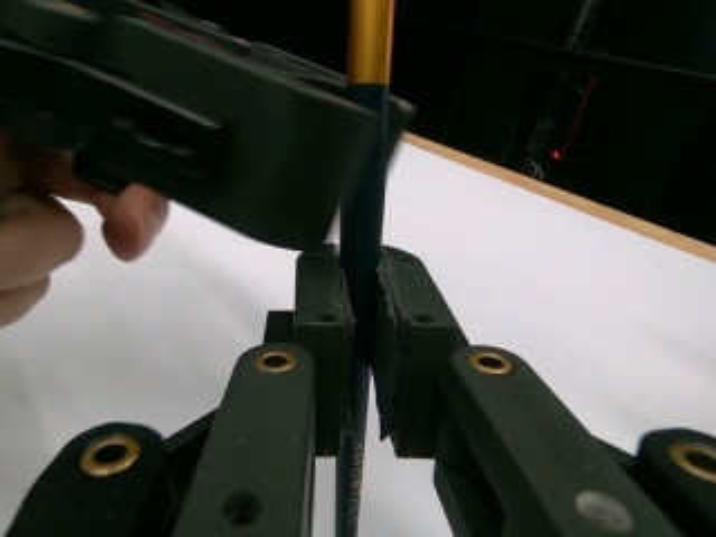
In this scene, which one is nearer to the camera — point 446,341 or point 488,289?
point 446,341

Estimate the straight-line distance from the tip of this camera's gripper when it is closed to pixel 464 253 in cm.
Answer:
24.2

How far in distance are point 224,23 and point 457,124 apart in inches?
27.86

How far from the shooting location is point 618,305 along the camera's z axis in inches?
12.28

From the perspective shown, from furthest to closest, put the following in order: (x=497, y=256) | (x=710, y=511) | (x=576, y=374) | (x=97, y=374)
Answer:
(x=497, y=256) → (x=576, y=374) → (x=97, y=374) → (x=710, y=511)

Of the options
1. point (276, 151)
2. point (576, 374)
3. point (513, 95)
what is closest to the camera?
point (276, 151)

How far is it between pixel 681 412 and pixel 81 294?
29.6 centimetres

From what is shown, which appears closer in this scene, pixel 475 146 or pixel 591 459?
pixel 591 459

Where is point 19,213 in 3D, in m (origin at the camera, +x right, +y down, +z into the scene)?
(-0.092, -0.015, 0.123)

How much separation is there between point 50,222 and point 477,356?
0.123 metres

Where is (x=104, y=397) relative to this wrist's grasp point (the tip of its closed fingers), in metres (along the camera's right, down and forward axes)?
(-0.101, 0.046, 0.075)

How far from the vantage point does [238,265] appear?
0.286m

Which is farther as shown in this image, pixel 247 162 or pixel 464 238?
pixel 464 238

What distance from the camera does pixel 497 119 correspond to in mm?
1518

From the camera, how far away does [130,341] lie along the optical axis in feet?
0.713

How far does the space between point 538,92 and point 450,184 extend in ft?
5.284

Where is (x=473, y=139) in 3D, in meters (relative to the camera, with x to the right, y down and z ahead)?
(0.347, -0.392, 1.518)

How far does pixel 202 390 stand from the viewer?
7.90 inches

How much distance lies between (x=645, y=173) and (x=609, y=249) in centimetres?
143.4

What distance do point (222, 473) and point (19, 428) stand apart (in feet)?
0.570

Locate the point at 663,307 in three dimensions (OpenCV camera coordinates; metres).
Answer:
(0.188, 0.024, 0.318)

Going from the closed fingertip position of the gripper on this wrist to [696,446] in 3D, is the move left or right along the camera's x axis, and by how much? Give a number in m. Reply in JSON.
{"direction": "right", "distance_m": 0.037}

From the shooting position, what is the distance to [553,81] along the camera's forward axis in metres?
1.872

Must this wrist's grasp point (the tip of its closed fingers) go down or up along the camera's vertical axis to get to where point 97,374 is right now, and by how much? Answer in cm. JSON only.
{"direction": "down", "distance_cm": 3.9}

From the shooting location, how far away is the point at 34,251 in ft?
0.410

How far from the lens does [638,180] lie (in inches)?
63.88

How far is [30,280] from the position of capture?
0.128 metres
